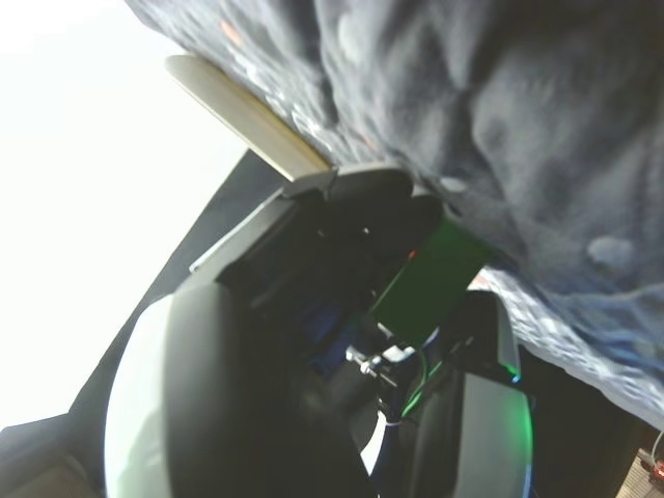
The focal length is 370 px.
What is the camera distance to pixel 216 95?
0.223 metres

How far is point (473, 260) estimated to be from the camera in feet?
0.417

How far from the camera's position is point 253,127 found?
0.743 ft
